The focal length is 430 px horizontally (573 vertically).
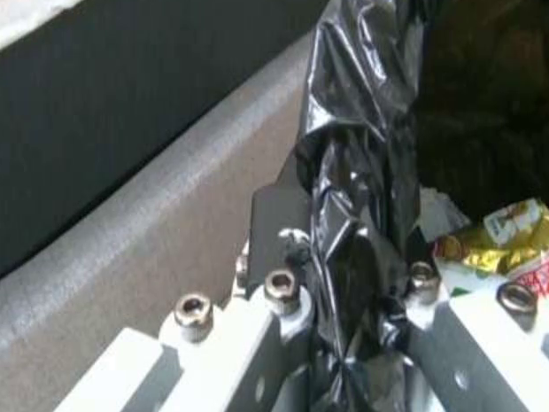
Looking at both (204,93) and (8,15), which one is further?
(204,93)

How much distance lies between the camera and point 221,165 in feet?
1.435

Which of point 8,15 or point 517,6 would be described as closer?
point 517,6

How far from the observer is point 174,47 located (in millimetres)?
383

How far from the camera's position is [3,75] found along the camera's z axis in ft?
0.973

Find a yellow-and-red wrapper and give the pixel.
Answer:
(539, 262)

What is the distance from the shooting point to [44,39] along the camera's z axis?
0.305m

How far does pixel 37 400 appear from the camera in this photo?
1.302 ft

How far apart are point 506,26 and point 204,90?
0.292 m

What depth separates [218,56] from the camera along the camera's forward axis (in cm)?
42.1

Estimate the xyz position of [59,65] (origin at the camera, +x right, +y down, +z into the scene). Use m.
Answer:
(-0.163, -0.080, 0.320)

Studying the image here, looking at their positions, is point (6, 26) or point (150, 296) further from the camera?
point (150, 296)

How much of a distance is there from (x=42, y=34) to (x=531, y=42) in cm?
30.7

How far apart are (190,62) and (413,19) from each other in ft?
1.013

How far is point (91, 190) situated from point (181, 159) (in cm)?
8.6

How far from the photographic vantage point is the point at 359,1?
0.117 metres

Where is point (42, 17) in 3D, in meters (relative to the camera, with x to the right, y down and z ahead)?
(-0.159, -0.097, 0.286)

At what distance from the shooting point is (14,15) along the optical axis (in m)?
0.272
